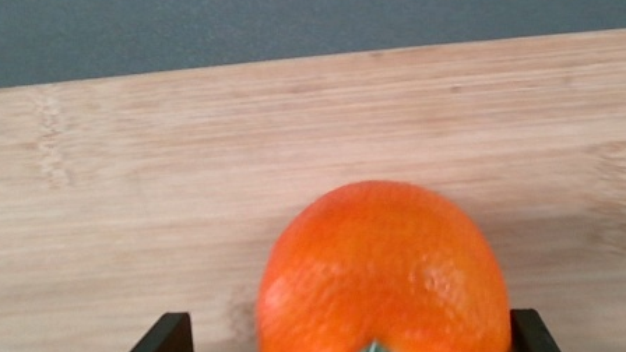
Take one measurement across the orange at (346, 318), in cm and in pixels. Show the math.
Actual size ≈ 6.0 cm
Opposite edges: (257, 318), (507, 318)
Size in the image = 507 − 257 = 250 px
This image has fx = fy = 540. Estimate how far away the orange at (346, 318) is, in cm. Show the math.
Depth = focal length × actual size / size in the image = 540 × 6.0 / 250 = 13.0 cm
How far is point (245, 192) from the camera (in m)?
0.176
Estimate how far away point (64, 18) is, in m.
0.188
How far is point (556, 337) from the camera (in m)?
0.173
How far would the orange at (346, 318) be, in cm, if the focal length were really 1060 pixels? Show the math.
Depth = focal length × actual size / size in the image = 1060 × 6.0 / 250 = 25.4 cm
